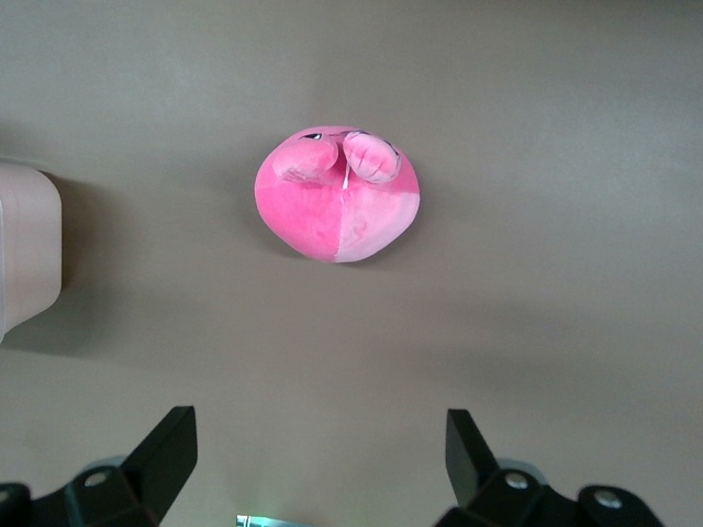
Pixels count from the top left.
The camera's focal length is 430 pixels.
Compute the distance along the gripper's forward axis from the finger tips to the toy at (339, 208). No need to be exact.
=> Around 27 cm forward.
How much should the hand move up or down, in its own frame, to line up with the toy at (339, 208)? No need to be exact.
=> Move 9 cm up.
